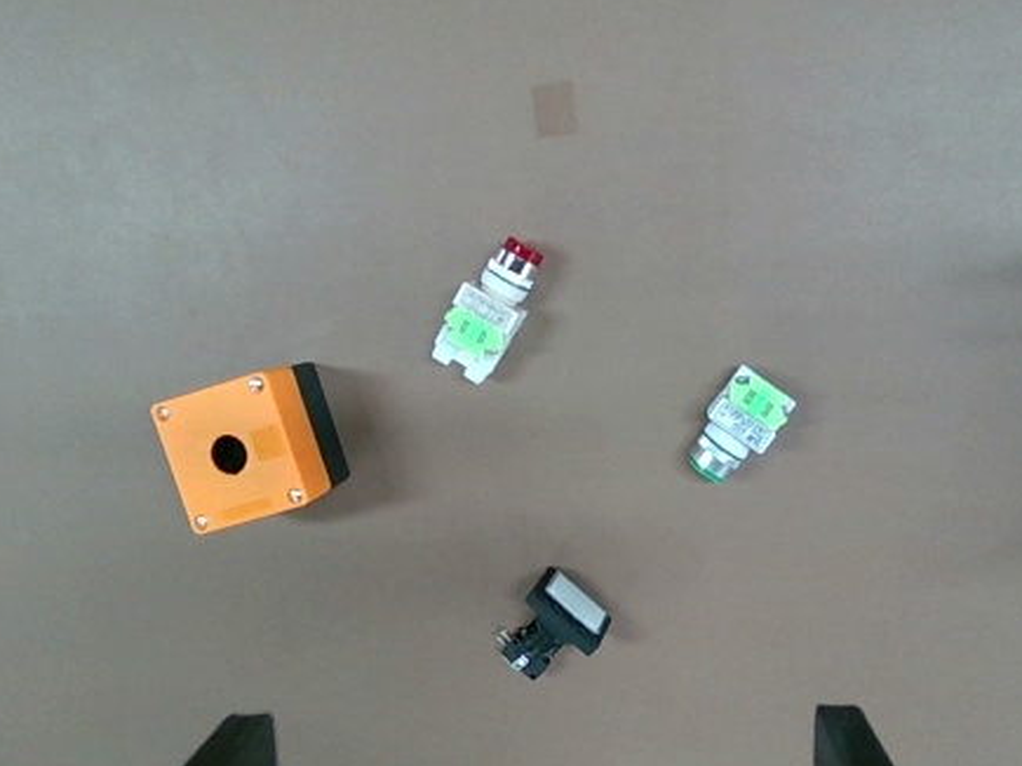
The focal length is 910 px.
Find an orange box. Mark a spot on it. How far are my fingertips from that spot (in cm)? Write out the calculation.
Where the fingertips would meet: at (551, 730), depth ≈ 16.4 cm
Orange box: at (254, 452), depth ≈ 49.5 cm
Forward = object depth − fingertip depth = 49.5 − 16.4 = 33.1 cm
Right of the fingertips ≈ -18.3 cm
Down from the fingertips ≈ -2.6 cm
Total distance = √(forward² + right² + down²) = √(33.1² + (-18.3)² + (-2.6)²) = 37.9 cm
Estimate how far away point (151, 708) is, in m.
0.60
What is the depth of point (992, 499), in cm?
52.8
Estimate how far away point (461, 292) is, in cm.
51.2
